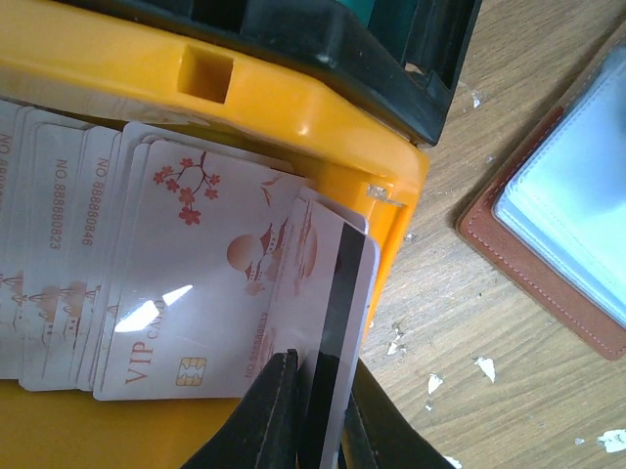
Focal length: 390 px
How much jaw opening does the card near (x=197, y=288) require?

45 mm

